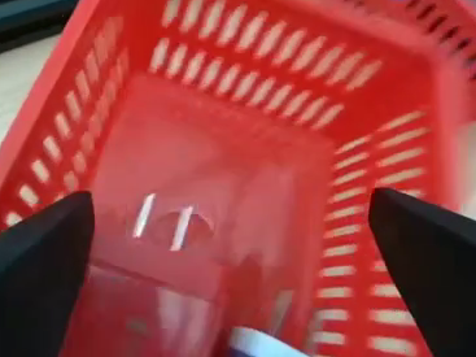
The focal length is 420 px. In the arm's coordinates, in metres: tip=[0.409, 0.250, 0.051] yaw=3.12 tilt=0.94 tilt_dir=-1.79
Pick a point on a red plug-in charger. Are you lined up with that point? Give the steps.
Red plug-in charger: pixel (161, 233)
Going straight down, the gripper lands at: (185, 255)
Error right in the image ≈ -0.008 m
Error up in the image ≈ 0.008 m
Image right, in the arm's axes = (cos(yaw), sin(yaw)) = (cos(3.12), sin(3.12)) = (-1.000, 0.022)
Image up, in the arm's axes = (-sin(yaw), cos(yaw)) = (-0.022, -1.000)
Move = error right * image right + error up * image up = -0.008 * (-1.000, 0.022) + 0.008 * (-0.022, -1.000) = (0.008, -0.008) m
New position = tip + move = (0.409, 0.250) + (0.008, -0.008) = (0.417, 0.242) m
Length of the move = sqrt(0.008^2 + (-0.008)^2) = 0.011 m
Lined up (within 0.02 m)? 0.011 < 0.02, so yes
